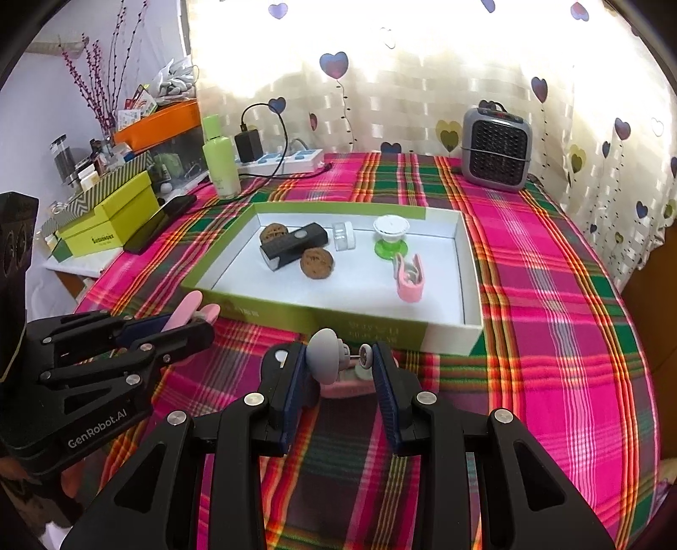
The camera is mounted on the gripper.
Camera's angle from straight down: 48 deg
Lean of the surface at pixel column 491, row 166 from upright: 6 deg
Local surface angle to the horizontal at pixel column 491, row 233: 0 deg
